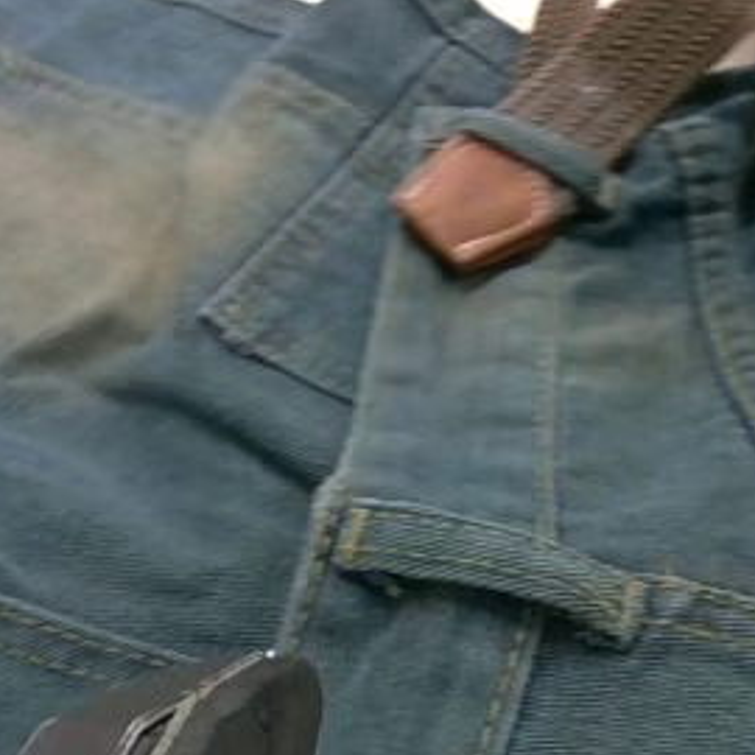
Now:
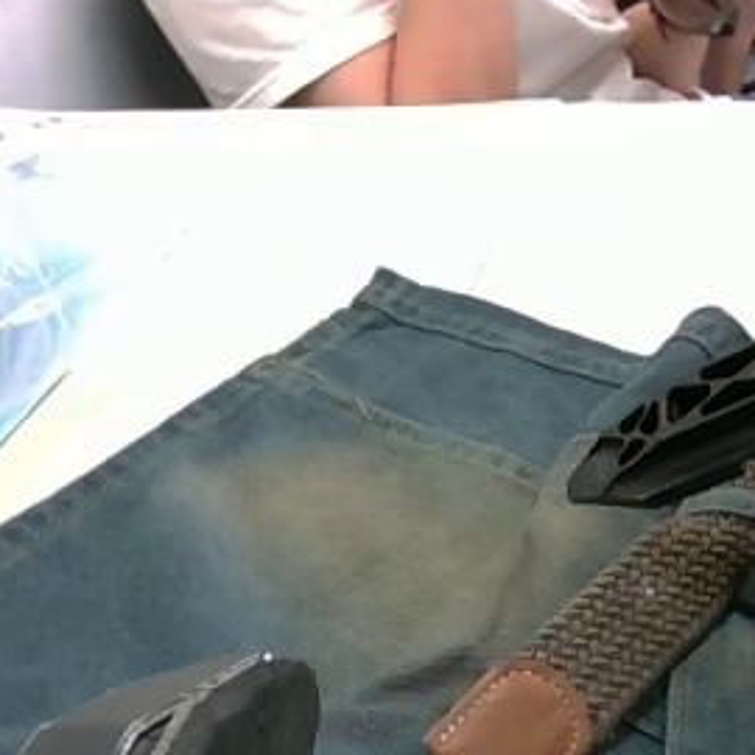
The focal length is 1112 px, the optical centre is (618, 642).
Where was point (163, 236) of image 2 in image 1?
out of view
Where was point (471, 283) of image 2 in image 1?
out of view
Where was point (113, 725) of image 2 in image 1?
on the gripper
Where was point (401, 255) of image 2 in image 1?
out of view
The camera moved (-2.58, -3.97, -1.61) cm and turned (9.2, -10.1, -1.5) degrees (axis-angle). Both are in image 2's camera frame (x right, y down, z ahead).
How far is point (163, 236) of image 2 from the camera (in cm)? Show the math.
In image 1: out of view, so can't triangulate
Depth by eye ≈ 55.2 cm
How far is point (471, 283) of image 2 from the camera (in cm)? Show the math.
In image 1: out of view, so can't triangulate
Depth by eye ≈ 49.0 cm
